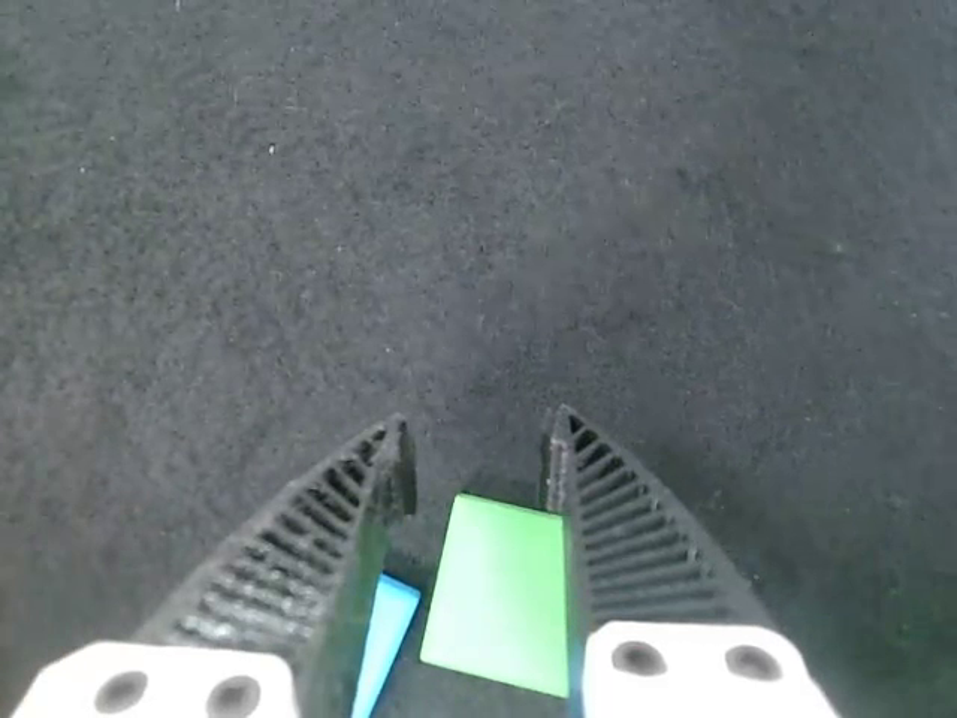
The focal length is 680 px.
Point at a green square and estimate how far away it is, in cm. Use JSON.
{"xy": [501, 597], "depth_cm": 14.4}
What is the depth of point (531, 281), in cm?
16.1
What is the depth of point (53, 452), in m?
0.164
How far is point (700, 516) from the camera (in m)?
0.150
